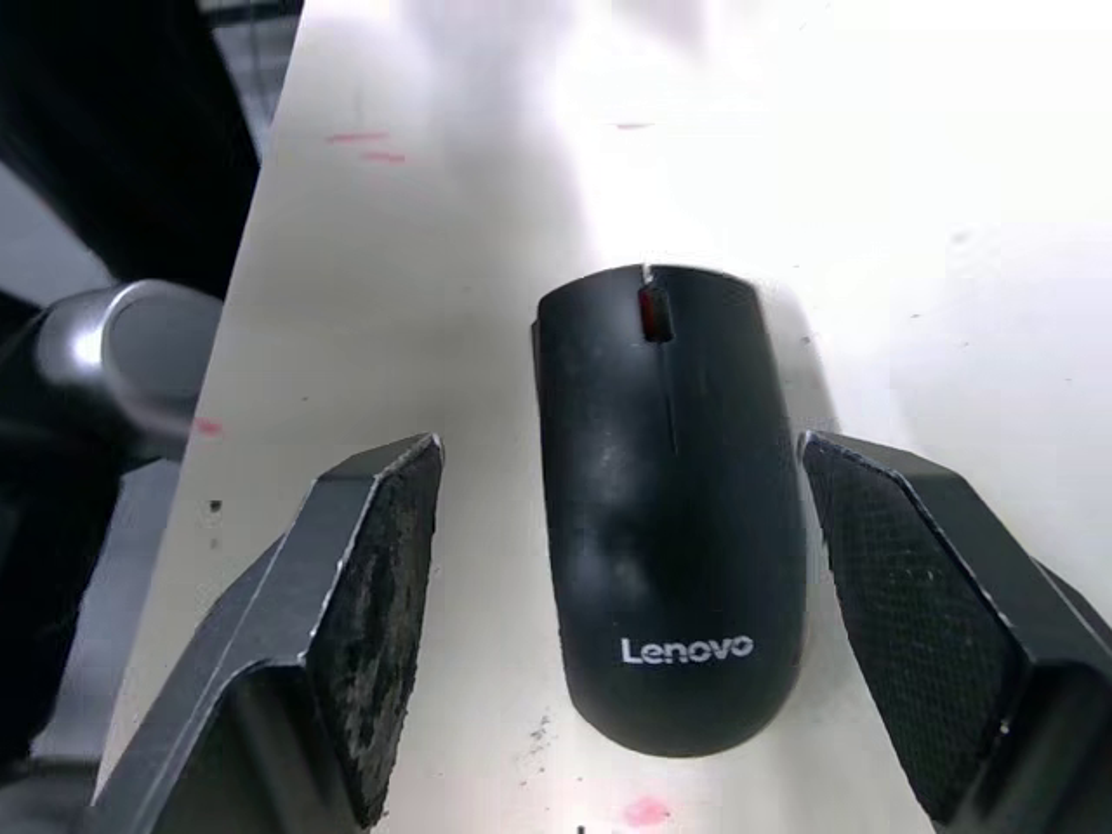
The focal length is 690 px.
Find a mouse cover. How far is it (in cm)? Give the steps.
Location: (669, 522)
Opposite edges: (654, 266), (694, 756)
Span in the image = sqrt((694 - 654)^2 + (756 - 266)^2) = 492 px
Physical span ≈ 11.1 cm
Depth = focal length * physical span / span in the image = 690 * 11.1 / 492 = 15.6 cm
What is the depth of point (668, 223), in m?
0.217
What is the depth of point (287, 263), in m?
0.220
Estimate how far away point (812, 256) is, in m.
0.207
